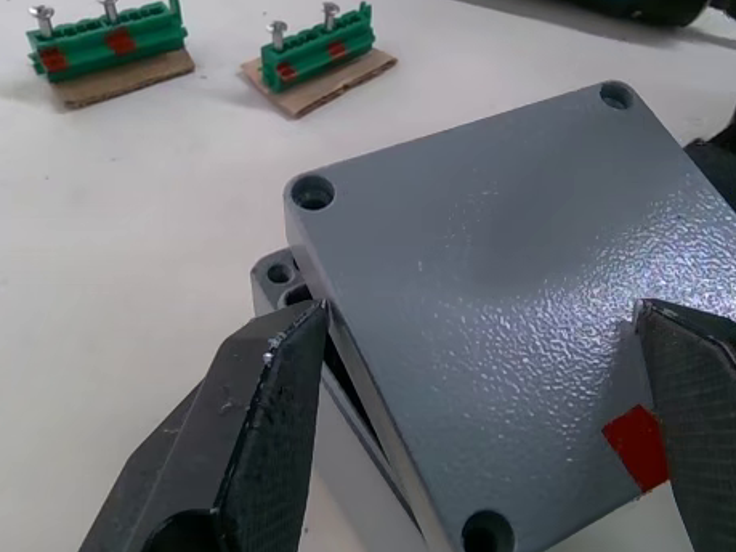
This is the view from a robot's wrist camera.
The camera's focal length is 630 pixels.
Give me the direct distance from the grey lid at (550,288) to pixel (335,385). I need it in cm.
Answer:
They're about 4.1 centimetres apart.
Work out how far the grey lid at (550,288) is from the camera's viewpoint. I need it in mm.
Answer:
Looks like 107 millimetres.
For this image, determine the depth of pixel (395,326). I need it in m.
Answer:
0.101 metres.
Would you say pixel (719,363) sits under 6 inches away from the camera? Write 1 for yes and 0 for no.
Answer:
1
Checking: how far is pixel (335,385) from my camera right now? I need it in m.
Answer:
0.112 metres, roughly.
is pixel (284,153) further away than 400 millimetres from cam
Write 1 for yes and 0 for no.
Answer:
0
